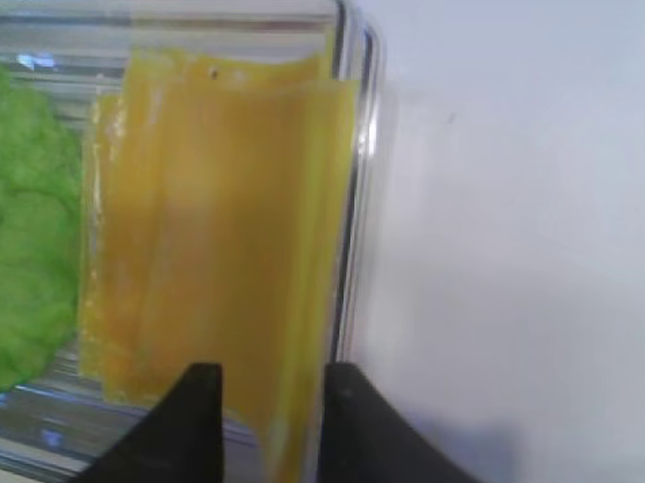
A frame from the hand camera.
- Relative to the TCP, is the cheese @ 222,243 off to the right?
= No
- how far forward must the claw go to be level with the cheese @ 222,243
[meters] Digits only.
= 0.056
